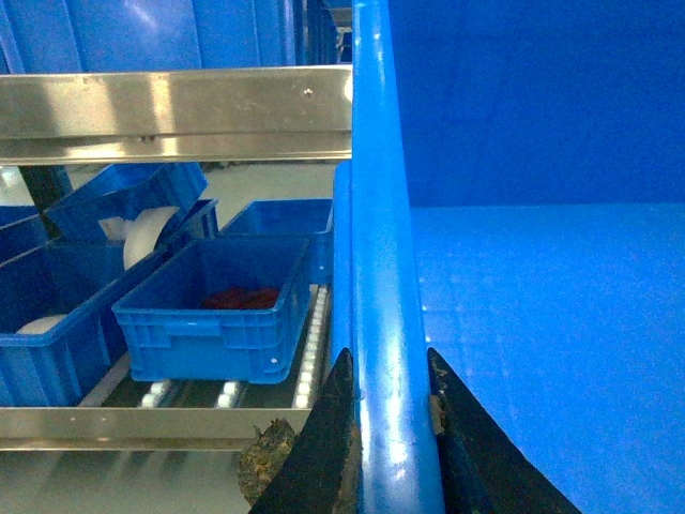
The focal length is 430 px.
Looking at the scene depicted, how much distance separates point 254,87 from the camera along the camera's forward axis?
468 millimetres

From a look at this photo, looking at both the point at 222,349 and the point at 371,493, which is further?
the point at 222,349

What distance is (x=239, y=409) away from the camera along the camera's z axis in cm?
79.9

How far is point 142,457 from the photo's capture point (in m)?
0.961

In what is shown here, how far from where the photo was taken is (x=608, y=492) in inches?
8.28

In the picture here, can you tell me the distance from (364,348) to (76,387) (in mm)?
891

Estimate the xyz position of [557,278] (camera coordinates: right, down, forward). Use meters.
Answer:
(0.135, 0.008, 0.286)

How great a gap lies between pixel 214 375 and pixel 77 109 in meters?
0.530

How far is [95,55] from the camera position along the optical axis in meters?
0.500

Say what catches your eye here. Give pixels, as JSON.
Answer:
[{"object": "smaller blue bin", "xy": [215, 311]}, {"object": "metal beam", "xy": [172, 112]}]

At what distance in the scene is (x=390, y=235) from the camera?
0.367 ft

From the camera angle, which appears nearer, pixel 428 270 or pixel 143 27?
pixel 428 270

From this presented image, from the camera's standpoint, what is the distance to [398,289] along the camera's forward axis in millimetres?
103

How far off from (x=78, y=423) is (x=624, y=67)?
37.52 inches

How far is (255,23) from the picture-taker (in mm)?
477

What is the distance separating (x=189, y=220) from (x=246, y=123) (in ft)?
2.265

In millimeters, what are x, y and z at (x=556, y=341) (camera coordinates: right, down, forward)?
(123, 45, 262)

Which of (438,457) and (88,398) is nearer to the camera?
(438,457)
